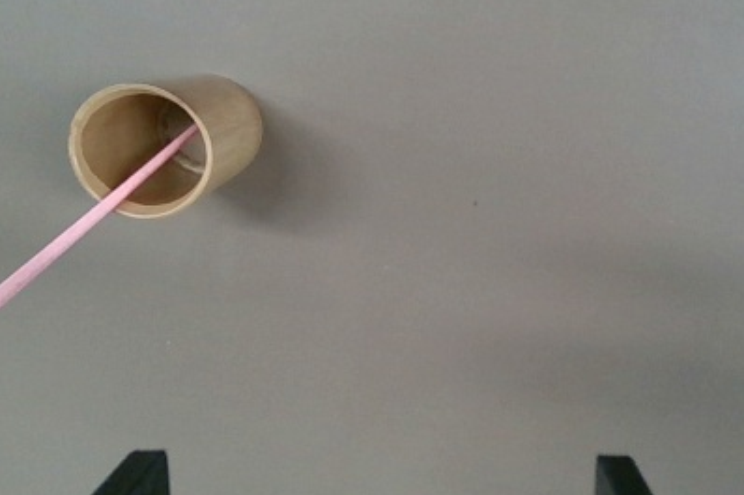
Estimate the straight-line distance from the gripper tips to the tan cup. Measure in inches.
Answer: Approx. 15.7 inches
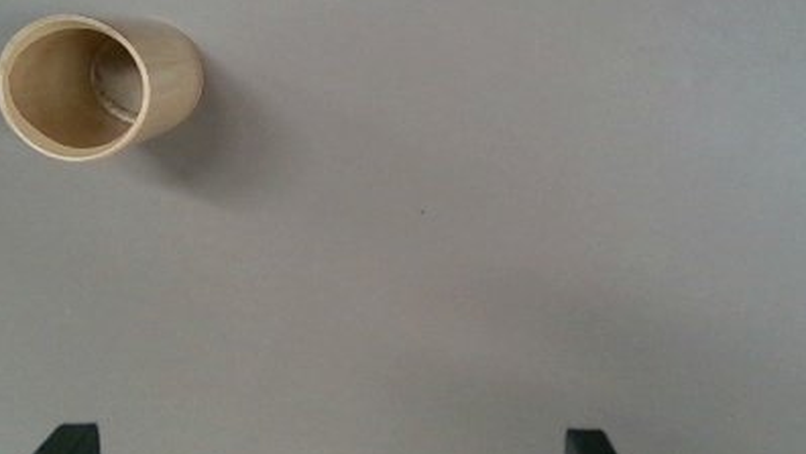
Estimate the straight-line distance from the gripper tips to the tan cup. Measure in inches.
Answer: Approx. 17.6 inches
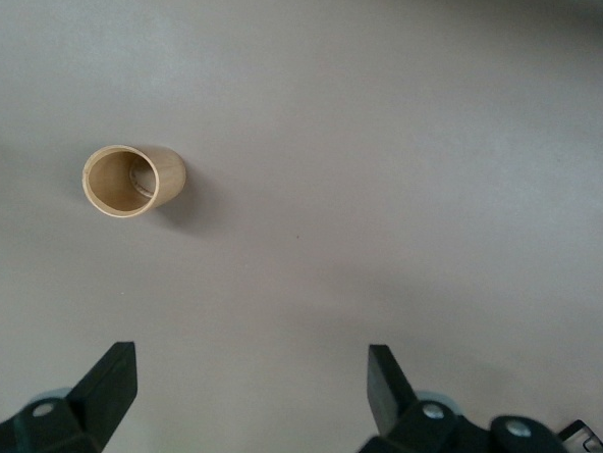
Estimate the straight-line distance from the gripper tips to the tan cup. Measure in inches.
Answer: Approx. 17.6 inches
